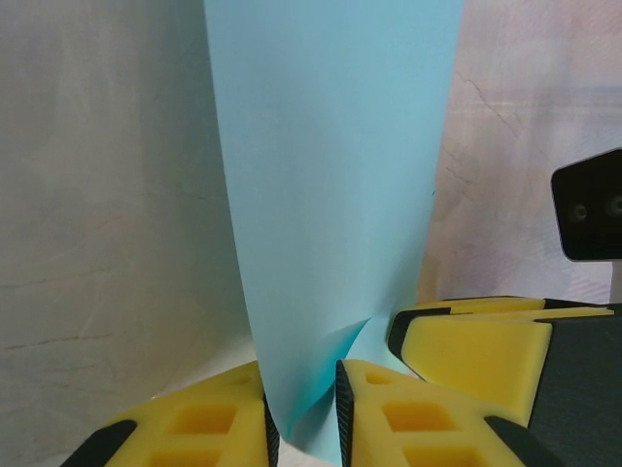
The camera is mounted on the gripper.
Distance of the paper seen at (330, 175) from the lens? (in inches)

3.9 in

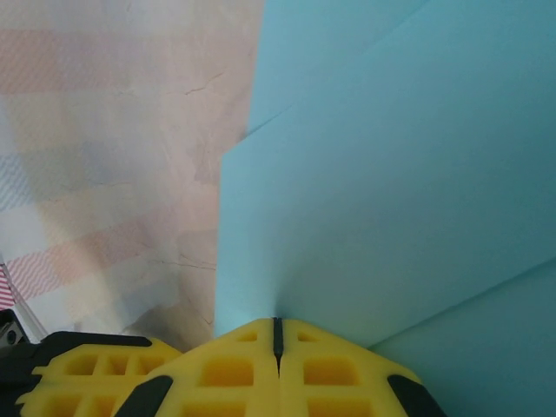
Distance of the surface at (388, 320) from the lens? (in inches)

2.8 in

